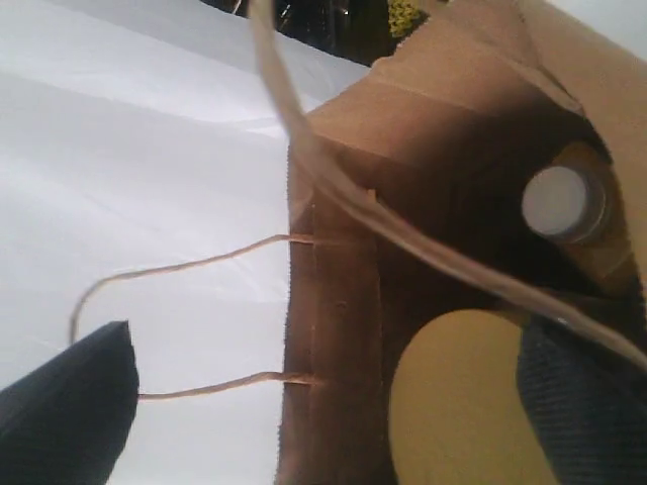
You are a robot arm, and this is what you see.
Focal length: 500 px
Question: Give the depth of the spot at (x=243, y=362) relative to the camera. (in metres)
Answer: 0.506m or so.

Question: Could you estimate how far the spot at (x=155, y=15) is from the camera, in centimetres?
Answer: Estimated at 60.7cm.

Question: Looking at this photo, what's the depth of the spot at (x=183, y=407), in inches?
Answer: About 18.3in from the camera.

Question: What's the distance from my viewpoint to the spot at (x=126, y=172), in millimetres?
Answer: Depth: 522mm.

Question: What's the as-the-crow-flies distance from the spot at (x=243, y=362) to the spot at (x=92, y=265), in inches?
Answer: 6.8in or so.

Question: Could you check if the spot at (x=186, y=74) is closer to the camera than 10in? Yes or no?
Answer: no

